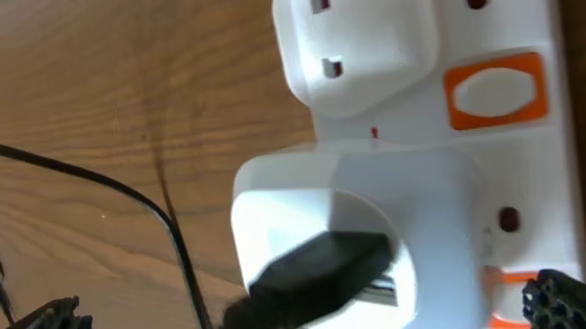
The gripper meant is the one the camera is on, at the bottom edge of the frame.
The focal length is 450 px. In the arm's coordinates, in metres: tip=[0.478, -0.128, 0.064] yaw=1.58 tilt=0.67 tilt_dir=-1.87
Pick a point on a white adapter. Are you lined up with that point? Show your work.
White adapter: pixel (416, 15)
Spot straight below the gripper: (421, 220)
Error right in the image ≈ 0.007 m
Error up in the image ≈ 0.064 m
Image right, in the arm's axes = (cos(yaw), sin(yaw)) = (cos(1.58), sin(1.58)) = (-0.009, 1.000)
Image up, in the arm's axes = (-sin(yaw), cos(yaw)) = (-1.000, -0.009)
Move = error right * image right + error up * image up = 0.007 * (-0.009, 1.000) + 0.064 * (-1.000, -0.009) = (-0.064, 0.006) m
Target = tip + move = (0.478, -0.128) + (-0.064, 0.006) = (0.414, -0.122) m
Length of the move = sqrt((-0.064)^2 + 0.006^2) = 0.064 m
Lined up (within 0.02 m)? 0.064 >= 0.02, so no
